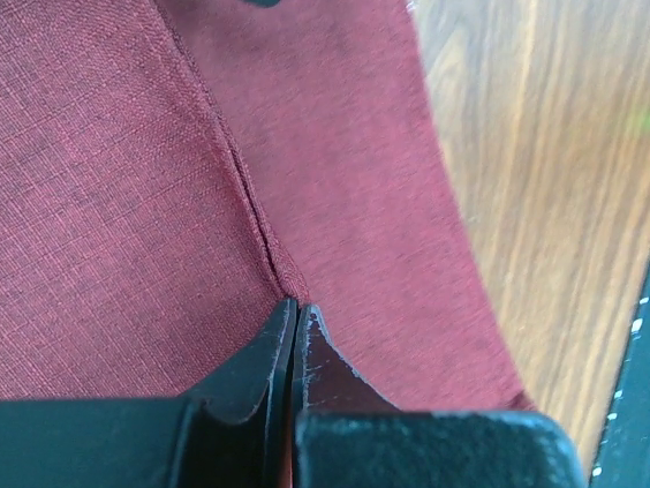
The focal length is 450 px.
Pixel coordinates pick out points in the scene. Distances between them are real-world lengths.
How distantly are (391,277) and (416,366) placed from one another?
1.74 inches

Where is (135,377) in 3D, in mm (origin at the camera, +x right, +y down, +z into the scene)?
(-66, 47, 156)

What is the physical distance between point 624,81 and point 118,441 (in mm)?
309

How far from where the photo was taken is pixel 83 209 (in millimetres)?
147

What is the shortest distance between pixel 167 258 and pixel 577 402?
0.802 feet

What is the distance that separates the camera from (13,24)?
13.5 centimetres

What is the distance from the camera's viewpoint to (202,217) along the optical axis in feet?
0.529

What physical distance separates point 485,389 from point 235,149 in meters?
0.167

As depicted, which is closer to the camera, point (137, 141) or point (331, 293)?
point (137, 141)

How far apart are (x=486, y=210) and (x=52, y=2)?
195 millimetres

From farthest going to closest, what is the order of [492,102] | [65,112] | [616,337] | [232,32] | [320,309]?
1. [616,337]
2. [492,102]
3. [320,309]
4. [232,32]
5. [65,112]

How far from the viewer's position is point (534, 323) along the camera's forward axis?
24.2 centimetres

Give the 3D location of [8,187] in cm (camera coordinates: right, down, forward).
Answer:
(-9.9, -1.8, 13.9)

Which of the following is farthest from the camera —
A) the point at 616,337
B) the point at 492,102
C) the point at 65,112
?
the point at 616,337

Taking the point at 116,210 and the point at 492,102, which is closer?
the point at 116,210

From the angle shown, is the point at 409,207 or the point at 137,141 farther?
the point at 409,207

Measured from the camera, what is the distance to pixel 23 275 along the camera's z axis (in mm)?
142

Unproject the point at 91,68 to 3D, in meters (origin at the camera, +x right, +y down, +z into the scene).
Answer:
(-0.076, -0.057, 0.144)

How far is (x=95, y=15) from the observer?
5.60 inches

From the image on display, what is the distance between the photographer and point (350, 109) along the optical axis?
18.5 cm

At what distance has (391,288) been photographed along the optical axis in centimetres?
20.1

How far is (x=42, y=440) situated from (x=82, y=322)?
133 millimetres

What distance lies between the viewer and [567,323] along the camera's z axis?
0.828 ft
